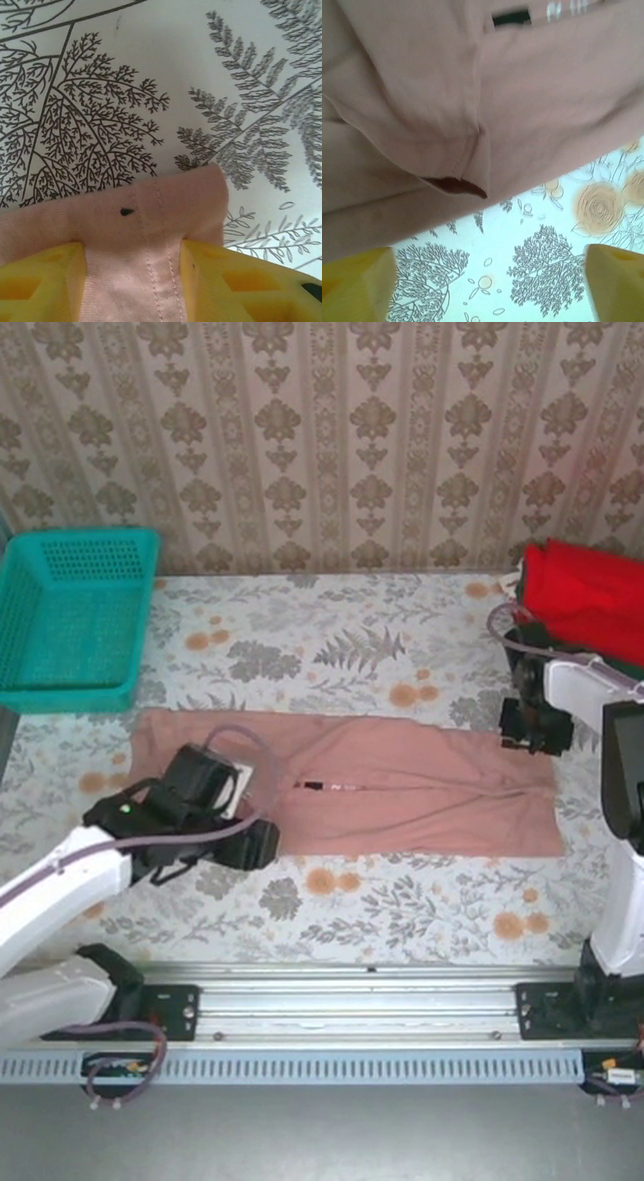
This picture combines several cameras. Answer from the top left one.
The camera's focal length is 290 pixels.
**Left/right offset of the stitched hem @ (149, 226) with respect to the end effector?**
5 mm to the right, roughly.

